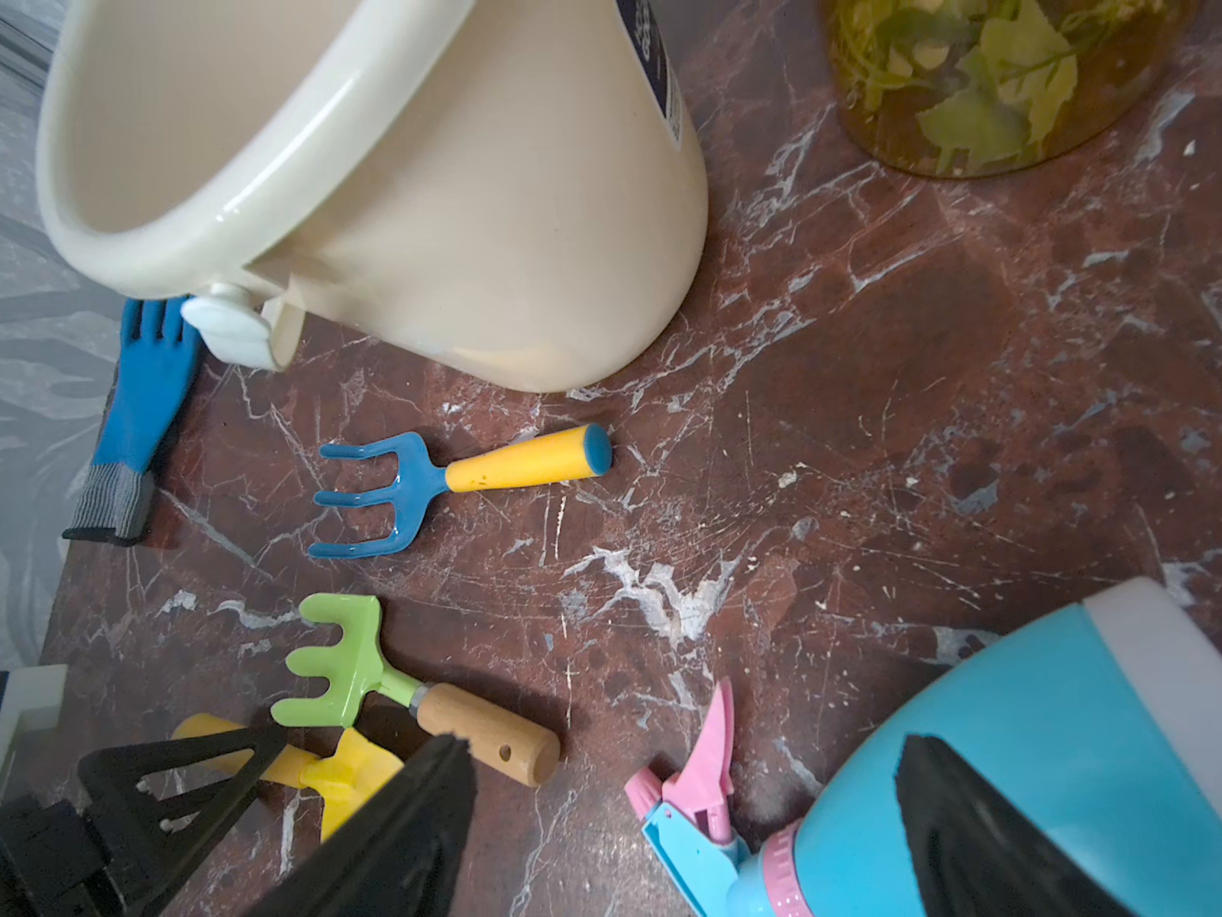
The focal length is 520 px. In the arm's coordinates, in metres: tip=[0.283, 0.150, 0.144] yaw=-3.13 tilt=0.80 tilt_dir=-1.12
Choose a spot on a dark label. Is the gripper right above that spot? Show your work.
Dark label: at (658, 63)
Spot straight below the gripper: (816, 669)
Offset right in the image ≈ -0.028 m
Offset up in the image ≈ 0.205 m
Image right, in the arm's axes = (cos(yaw), sin(yaw)) = (cos(-3.13), sin(-3.13)) = (-1.000, -0.012)
Image up, in the arm's axes = (-sin(yaw), cos(yaw)) = (0.012, -1.000)
Move = offset right × image right + offset up × image up = -0.028 × (-1.000, -0.012) + 0.205 × (0.012, -1.000) = (0.030, -0.205) m
New position = tip + move = (0.283, 0.150) + (0.030, -0.205) = (0.313, -0.055) m
Length of the move = √(0.030² + (-0.205)²) = 0.207 m
Lined up (within 0.02 m)? 0.207 ≥ 0.02, so no
